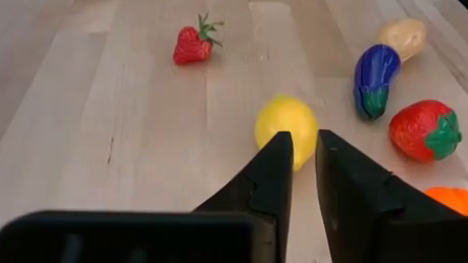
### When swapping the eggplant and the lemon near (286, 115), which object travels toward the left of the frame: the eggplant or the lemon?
the eggplant

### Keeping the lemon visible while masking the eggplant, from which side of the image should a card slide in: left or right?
right

